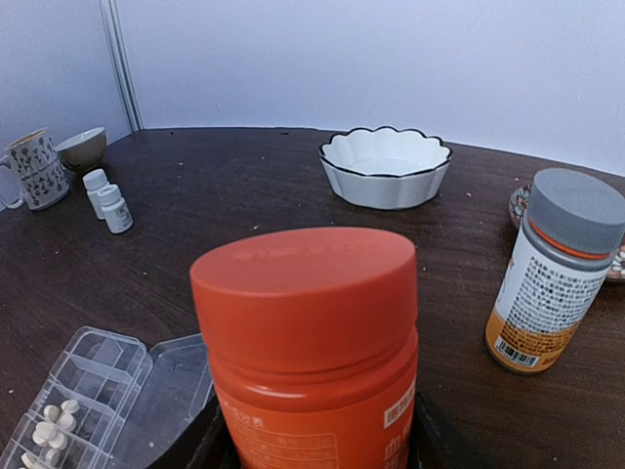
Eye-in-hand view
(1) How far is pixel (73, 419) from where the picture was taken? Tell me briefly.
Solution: I'd say 0.141 m.
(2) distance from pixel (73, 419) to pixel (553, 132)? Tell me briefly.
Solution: About 0.632 m, straight-line.
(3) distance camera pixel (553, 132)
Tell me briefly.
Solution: Roughly 0.402 m.
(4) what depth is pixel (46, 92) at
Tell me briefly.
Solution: I'd estimate 0.538 m.
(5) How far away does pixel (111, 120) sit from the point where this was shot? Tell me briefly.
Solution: That's 0.726 m.
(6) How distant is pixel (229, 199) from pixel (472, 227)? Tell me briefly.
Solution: Roughly 0.258 m in a straight line.
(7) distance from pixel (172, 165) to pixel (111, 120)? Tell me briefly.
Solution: Around 0.441 m, point to point.
